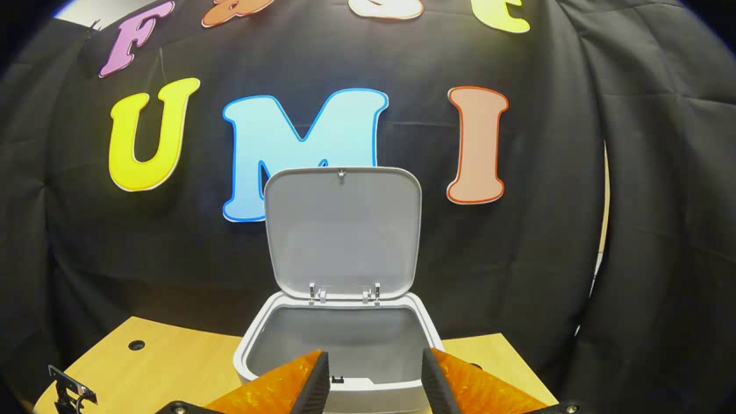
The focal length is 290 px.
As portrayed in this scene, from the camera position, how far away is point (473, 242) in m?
0.611

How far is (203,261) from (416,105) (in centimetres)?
61.9

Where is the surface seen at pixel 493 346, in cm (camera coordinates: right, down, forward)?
(33.0, 40.6, 59.4)

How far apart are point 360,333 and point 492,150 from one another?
50.3cm

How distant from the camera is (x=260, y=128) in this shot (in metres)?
0.529

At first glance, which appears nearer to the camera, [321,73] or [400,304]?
[400,304]

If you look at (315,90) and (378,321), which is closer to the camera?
(378,321)

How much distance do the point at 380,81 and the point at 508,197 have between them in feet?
1.356

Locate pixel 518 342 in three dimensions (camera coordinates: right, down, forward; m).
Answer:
(0.424, 0.420, 0.619)

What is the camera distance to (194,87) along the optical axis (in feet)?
1.688

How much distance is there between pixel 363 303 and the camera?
14.36 inches

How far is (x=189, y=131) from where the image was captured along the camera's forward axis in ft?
1.727

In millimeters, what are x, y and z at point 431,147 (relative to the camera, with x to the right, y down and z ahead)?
(131, -142, 567)

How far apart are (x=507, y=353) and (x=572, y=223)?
16.09 inches

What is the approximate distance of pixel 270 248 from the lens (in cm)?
35.2

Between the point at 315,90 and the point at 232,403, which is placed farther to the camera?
the point at 315,90

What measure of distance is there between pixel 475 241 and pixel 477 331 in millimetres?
298

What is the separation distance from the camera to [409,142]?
0.562 meters

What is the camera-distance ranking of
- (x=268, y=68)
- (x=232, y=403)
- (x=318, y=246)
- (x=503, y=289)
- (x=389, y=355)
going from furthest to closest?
(x=503, y=289) → (x=268, y=68) → (x=389, y=355) → (x=318, y=246) → (x=232, y=403)

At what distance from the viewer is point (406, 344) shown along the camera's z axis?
365 mm

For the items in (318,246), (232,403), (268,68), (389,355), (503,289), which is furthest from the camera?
(503,289)

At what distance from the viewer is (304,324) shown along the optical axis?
14.77 inches

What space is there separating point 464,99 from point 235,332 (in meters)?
0.848
